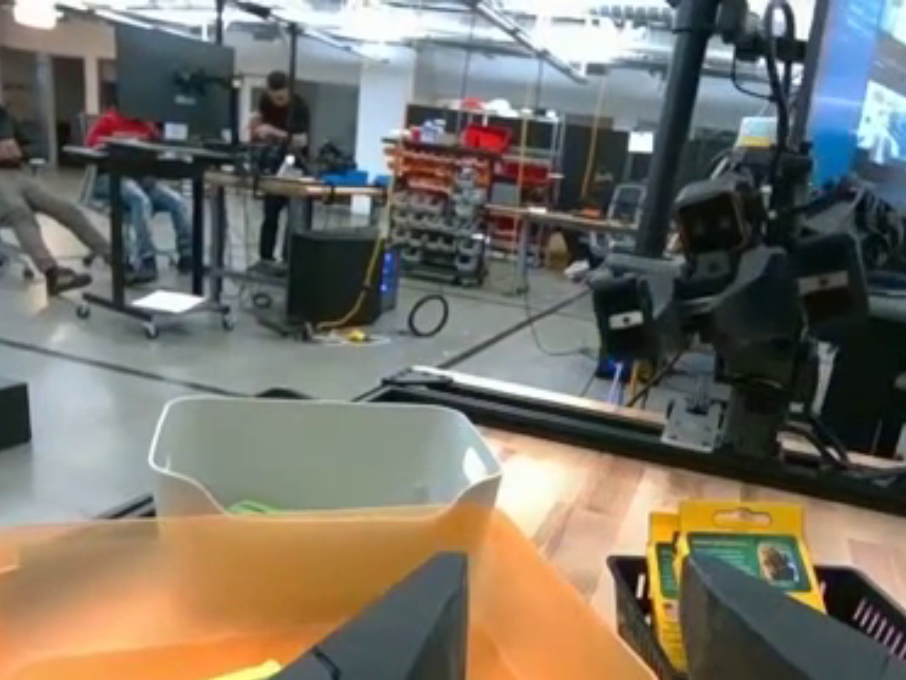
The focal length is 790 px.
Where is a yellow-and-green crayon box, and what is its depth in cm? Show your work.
Location: (748, 534)
Edges: (678, 536), (810, 558)
Span in the image = sqrt((810 - 678)^2 + (558 - 536)^2) = 134 px
Physical span ≈ 6.7 cm
Depth = focal length * physical span / span in the image = 790 * 6.7 / 134 = 39.5 cm
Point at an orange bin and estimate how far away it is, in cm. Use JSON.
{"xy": [110, 610], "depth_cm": 37.9}
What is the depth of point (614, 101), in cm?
401.8
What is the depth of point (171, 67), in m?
3.18
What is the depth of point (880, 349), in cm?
99.6
